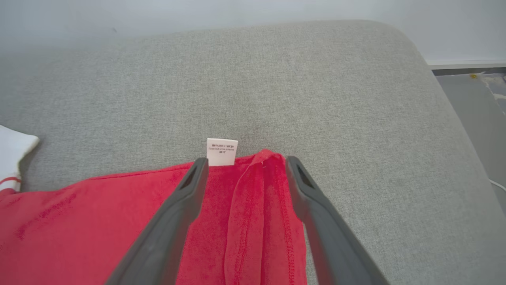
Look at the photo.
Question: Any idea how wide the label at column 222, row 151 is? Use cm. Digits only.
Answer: 2.6

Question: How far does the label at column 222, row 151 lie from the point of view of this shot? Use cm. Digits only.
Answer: 17.2

